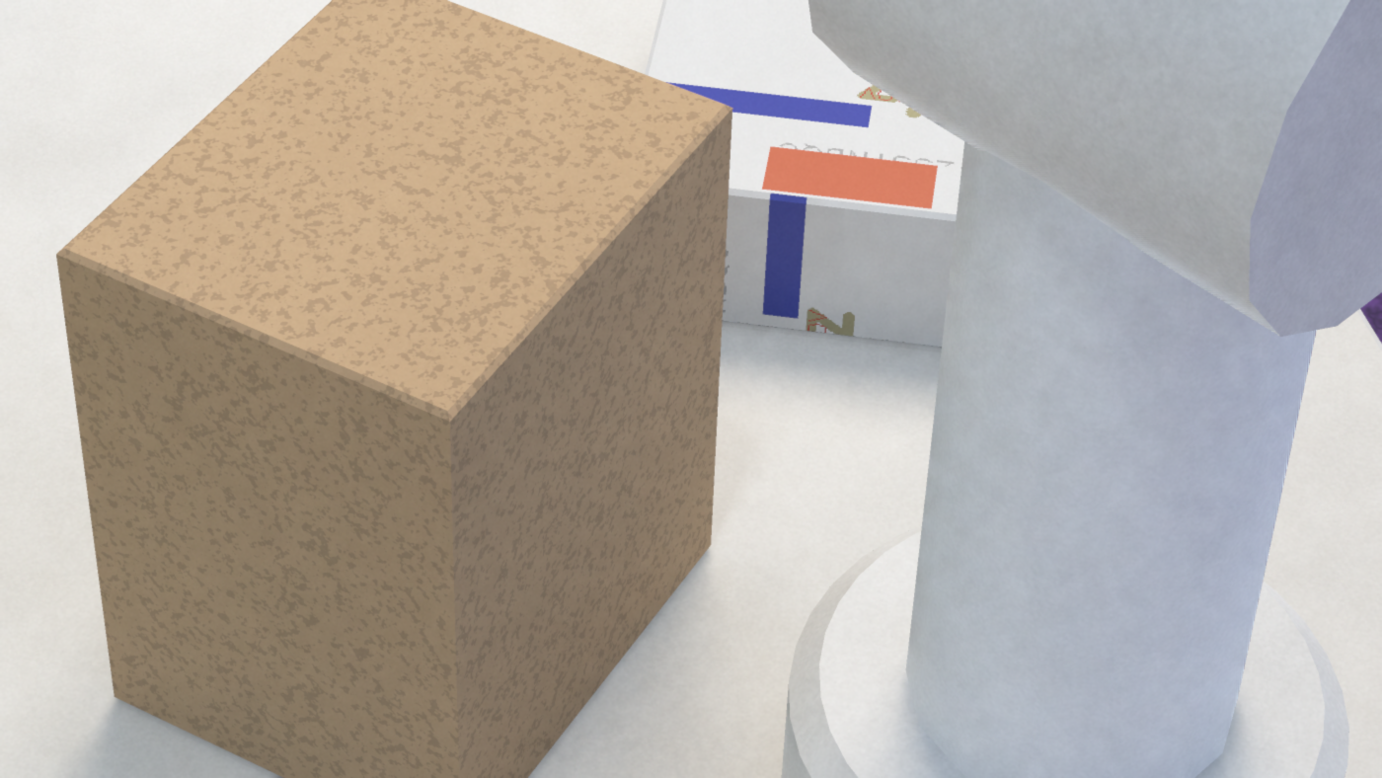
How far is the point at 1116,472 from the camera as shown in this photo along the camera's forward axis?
1.319 feet

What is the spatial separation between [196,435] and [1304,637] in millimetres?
155

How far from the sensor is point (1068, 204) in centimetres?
37.8

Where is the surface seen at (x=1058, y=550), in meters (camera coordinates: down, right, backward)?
(0.020, 0.045, -0.413)

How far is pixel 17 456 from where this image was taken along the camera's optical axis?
0.54 meters

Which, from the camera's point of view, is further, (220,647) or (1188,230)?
(220,647)

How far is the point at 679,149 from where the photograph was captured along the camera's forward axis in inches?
18.01

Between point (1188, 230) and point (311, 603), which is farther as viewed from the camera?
point (311, 603)

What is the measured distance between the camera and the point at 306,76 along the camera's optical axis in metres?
0.47

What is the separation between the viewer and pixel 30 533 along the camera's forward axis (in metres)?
0.52

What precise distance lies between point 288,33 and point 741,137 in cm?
10.7

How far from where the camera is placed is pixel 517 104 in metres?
0.46

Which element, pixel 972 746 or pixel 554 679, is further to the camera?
pixel 554 679

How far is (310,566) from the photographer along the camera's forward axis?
1.486ft

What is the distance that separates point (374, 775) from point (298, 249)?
0.268 ft

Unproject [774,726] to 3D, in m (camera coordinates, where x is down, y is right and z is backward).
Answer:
(0.050, 0.012, -0.500)

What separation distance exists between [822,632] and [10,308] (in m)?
0.17

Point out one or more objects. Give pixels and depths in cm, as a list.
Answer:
- box (402, 393): 42.1 cm
